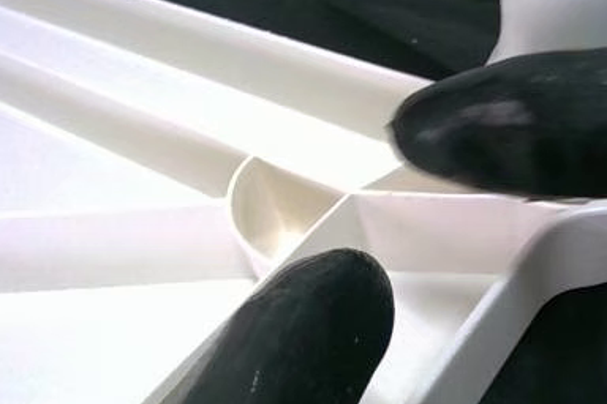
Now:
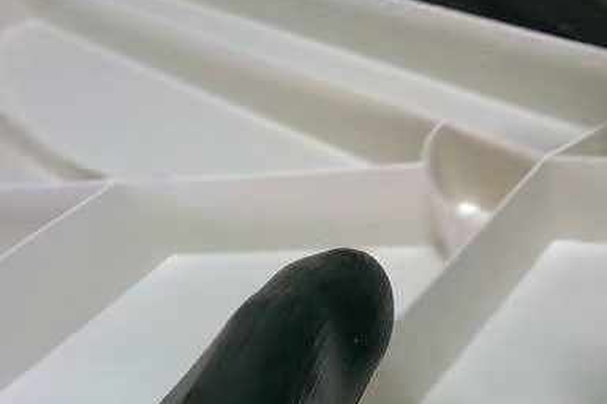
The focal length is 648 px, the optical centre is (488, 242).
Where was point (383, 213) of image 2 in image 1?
[195, 245]
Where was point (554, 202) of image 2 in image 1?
[362, 233]
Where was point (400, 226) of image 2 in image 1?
[213, 257]
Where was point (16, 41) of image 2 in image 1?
out of view
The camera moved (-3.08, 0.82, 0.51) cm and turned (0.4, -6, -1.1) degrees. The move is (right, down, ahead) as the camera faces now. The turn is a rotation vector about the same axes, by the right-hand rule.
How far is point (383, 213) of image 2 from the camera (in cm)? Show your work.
In image 1: (195, 245)
Lens distortion: small
Corrected for the turn = (195, 245) rotated by (-0.4, 6, 1.1) degrees = (273, 245)
Disparity in x = 273 - 383 = -110 px
Pixels from centre = 273 - 488 = -215 px
Depth = (focal length * move right - pixels from centre * move ahead) / disparity = (648 * (-3.08) - (-215) * 0.51) / (-110) = (-1995.84 - (-109.65)) / (-110) = -1886.19 / (-110) = 17.1 cm
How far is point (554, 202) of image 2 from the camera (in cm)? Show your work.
In image 1: (362, 233)
Lens distortion: small
Corrected for the turn = (362, 233) rotated by (-0.4, 6, 1.1) degrees = (431, 236)
Disparity in x = 431 - 554 = -123 px
Pixels from centre = 431 - 488 = -57 px
Depth = (focal length * move right - pixels from centre * move ahead) / disparity = (648 * (-3.08) - (-57) * 0.51) / (-123) = (-1995.84 - (-29.07)) / (-123) = -1966.77 / (-123) = 16.0 cm
